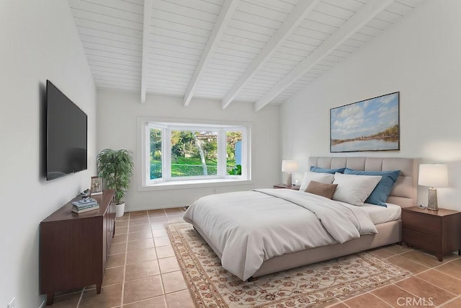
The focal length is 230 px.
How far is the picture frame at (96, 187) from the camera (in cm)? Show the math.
Endpoints: (96, 176), (96, 195)
Actual size ≈ 24.5 cm
Apparent size = 195 - 176 = 19 px
Distance = focal length * actual size / apparent size = 230 * 24.5 / 19 = 296.6 cm
